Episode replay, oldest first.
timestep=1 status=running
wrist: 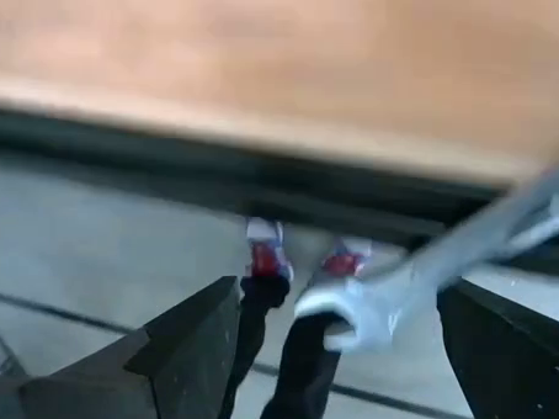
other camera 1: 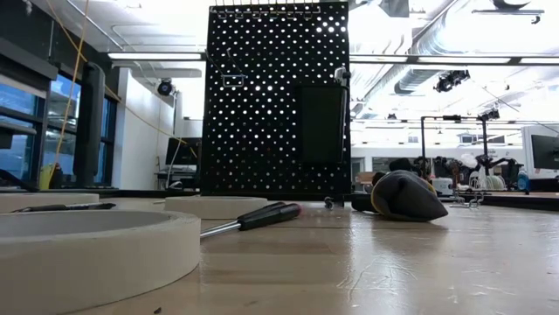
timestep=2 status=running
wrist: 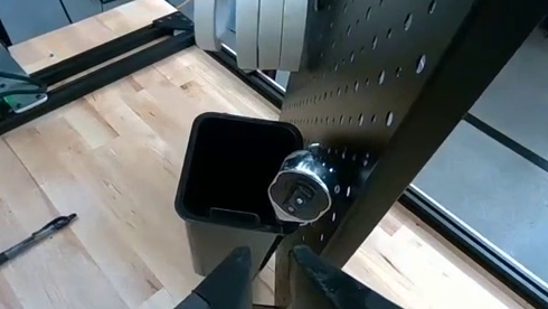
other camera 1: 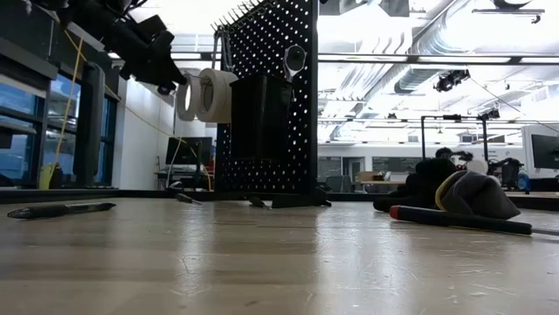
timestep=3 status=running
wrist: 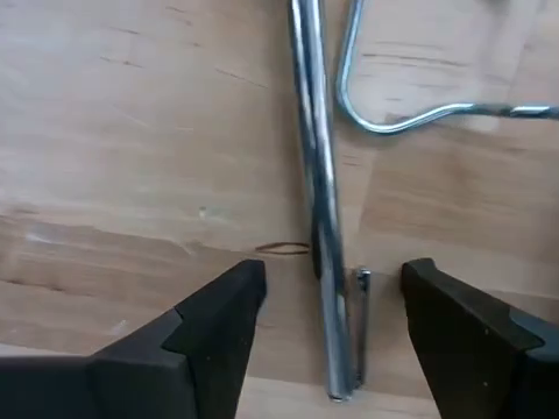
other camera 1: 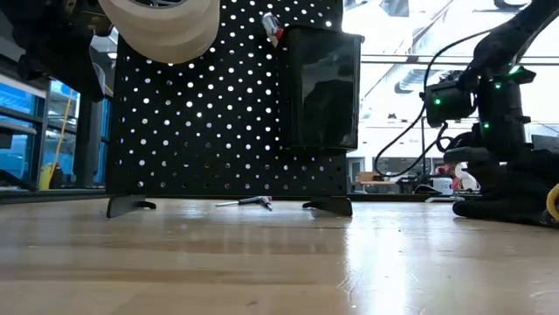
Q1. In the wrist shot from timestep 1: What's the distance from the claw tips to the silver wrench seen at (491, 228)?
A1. About 4.3 cm

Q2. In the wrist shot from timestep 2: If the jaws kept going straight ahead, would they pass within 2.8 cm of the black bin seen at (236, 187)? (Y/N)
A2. N

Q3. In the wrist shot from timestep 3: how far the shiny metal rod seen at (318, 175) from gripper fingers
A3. About 3.4 cm

